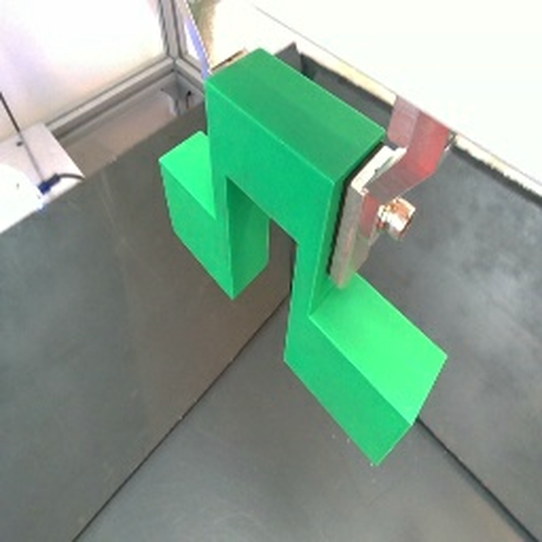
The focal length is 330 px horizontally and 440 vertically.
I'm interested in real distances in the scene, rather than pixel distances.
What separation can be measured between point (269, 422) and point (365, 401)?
0.772 feet

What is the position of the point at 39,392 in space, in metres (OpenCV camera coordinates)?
(-0.198, 0.079, 0.288)

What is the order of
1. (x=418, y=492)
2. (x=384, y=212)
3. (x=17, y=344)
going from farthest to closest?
1. (x=418, y=492)
2. (x=17, y=344)
3. (x=384, y=212)

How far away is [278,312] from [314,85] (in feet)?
1.010

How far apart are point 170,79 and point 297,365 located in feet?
2.343

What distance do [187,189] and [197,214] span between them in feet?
0.041

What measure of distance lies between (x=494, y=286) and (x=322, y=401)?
9.55 inches

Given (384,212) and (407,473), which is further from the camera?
(407,473)

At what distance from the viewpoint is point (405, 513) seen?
0.326 metres

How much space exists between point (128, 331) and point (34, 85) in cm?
56.7

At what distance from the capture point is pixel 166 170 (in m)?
0.202

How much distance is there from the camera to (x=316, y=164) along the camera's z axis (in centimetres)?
11.6

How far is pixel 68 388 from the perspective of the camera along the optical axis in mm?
301

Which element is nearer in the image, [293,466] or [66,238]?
[66,238]

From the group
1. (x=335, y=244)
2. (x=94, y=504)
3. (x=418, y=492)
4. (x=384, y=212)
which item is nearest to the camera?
(x=384, y=212)

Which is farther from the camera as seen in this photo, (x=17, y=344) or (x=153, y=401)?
(x=153, y=401)

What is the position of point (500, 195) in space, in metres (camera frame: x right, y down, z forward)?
(0.217, -0.054, 0.302)

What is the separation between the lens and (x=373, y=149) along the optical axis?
12.3cm

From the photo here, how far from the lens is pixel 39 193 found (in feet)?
1.461

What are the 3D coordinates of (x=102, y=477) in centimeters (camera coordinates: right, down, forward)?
(-15.6, 14.8, 31.7)

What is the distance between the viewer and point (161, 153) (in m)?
0.338

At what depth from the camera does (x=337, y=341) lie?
0.149m

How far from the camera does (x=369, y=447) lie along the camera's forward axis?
0.538 ft
